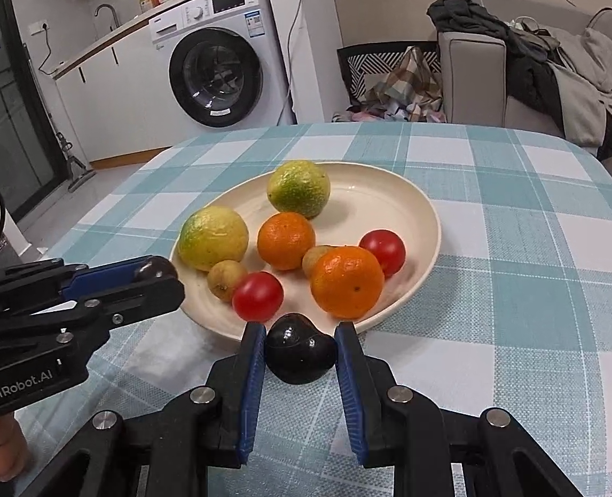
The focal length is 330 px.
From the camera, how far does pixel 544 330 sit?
0.155 m

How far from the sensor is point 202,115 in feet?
4.450

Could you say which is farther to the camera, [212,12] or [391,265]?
[212,12]

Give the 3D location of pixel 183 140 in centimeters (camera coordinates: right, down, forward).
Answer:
(-65.9, -58.9, 161.6)

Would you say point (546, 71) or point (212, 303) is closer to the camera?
point (212, 303)

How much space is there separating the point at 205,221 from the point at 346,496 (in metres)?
0.187

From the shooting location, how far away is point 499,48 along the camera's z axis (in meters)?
0.699

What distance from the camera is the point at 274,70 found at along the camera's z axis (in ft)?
3.853

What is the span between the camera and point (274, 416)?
154 mm

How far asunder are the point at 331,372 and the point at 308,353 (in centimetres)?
6.7

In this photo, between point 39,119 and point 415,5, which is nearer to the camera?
point 415,5

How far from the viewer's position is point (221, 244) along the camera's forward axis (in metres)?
0.219

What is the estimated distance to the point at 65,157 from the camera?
1843 mm

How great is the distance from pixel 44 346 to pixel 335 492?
0.135 m

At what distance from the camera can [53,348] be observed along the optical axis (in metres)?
0.085

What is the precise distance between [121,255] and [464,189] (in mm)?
346

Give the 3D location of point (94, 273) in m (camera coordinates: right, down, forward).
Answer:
(-0.114, 0.013, 0.150)

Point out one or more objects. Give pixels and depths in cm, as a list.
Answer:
- cream plate [407, 189]: 24.9 cm
